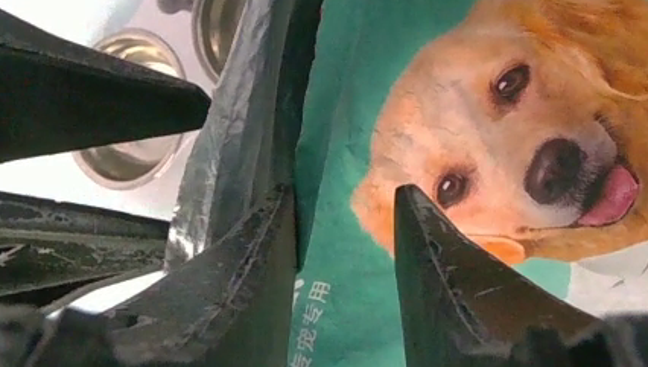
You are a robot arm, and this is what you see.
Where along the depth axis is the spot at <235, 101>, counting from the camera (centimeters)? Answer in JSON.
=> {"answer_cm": 13.6}
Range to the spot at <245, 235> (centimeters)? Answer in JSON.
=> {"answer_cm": 11.2}
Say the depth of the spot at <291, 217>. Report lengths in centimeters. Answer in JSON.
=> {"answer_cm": 13.1}
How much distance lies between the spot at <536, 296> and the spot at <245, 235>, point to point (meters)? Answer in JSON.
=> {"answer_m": 0.049}
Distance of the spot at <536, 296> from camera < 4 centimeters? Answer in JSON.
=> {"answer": false}
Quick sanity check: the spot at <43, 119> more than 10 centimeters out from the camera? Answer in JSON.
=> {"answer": true}
